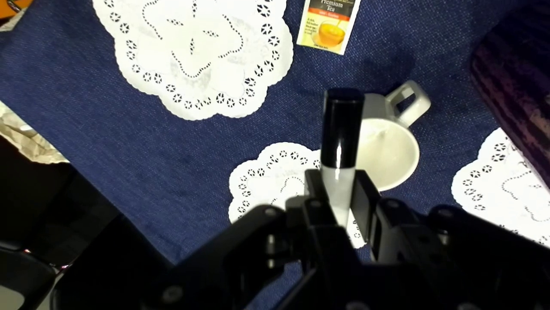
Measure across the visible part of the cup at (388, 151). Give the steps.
Real span ≈ 12.0 cm
Endpoints: (382, 190), (400, 85)
Span in pixels = √((400 − 382)² + (190 − 85)²) = 107 px
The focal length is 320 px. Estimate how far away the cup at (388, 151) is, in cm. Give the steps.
Depth = focal length × real span ÷ span in pixels = 320 × 12.0 ÷ 107 = 35.9 cm
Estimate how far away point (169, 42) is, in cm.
39.6
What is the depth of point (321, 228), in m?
0.103
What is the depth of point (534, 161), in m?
0.231
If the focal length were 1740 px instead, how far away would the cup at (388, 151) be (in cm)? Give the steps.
Depth = focal length × real span ÷ span in pixels = 1740 × 12.0 ÷ 107 = 195.1 cm
